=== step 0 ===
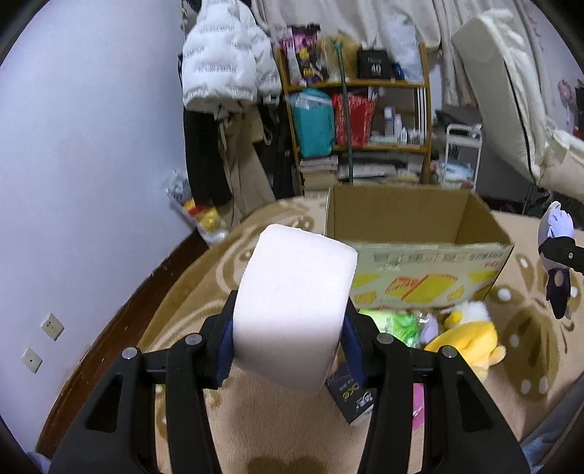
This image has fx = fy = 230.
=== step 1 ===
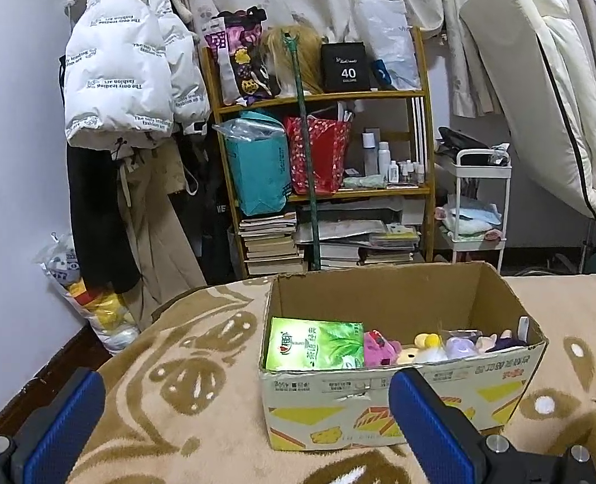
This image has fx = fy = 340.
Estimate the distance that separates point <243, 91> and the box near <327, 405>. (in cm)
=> ~100.3cm
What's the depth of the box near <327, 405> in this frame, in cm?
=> ~24.3cm
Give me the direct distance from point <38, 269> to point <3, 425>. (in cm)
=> ~54.1cm
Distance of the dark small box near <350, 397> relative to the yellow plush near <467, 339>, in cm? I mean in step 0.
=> ~12.7cm
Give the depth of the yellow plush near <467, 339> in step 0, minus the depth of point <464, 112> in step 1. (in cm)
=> -99.4cm
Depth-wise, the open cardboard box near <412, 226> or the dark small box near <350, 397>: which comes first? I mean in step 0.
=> The dark small box
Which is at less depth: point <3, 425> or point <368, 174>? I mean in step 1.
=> Point <3, 425>
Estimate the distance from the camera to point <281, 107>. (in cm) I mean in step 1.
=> ~106.9cm
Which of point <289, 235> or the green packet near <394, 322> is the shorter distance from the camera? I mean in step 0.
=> Point <289, 235>
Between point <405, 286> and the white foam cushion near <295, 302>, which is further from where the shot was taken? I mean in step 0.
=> Point <405, 286>
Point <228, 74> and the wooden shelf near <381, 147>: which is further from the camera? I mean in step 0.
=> The wooden shelf near <381, 147>
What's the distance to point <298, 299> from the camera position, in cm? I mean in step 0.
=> ~9.0cm
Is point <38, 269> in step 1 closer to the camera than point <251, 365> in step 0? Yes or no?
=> No
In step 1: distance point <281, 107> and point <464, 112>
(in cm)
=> ~69.7cm
